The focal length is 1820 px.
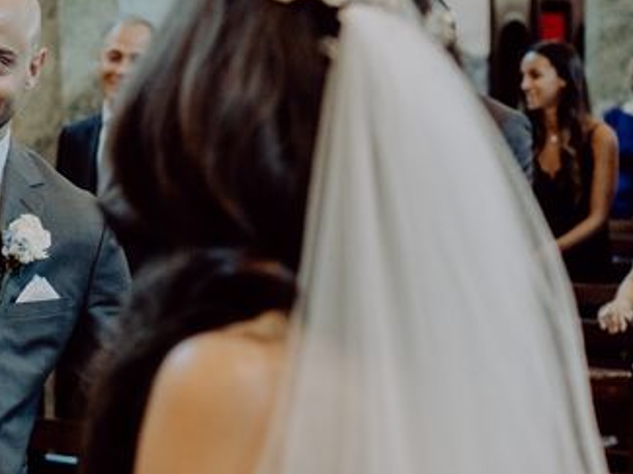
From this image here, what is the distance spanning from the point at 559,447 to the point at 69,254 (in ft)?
5.01

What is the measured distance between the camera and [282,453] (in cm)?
154

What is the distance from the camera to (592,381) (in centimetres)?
440

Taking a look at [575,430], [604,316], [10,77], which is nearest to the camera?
[575,430]

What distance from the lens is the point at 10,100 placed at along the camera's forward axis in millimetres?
3123

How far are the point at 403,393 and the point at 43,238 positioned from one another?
4.86 ft

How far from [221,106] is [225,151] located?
0.04 meters

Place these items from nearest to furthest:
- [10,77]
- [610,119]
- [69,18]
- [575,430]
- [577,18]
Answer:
[575,430] → [10,77] → [69,18] → [610,119] → [577,18]

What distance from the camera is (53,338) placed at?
3.13m

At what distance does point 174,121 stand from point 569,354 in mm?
548

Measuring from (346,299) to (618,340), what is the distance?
12.1ft

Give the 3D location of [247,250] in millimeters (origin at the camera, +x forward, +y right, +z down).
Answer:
(1630, -62, 12)

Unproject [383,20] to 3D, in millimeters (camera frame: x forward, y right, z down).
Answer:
(1626, 60, -193)

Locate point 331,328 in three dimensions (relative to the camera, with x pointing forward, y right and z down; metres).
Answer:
(1.59, 0.01, 0.08)

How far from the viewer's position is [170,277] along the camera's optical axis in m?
1.66

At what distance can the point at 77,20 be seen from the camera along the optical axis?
21.1ft

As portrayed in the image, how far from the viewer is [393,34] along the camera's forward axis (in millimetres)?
1621

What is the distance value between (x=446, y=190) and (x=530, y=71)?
559 centimetres

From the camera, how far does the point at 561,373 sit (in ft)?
6.16

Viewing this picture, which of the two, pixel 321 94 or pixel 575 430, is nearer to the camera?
pixel 321 94

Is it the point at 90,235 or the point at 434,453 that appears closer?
the point at 434,453

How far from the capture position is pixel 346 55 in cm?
160

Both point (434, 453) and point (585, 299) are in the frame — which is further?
point (585, 299)
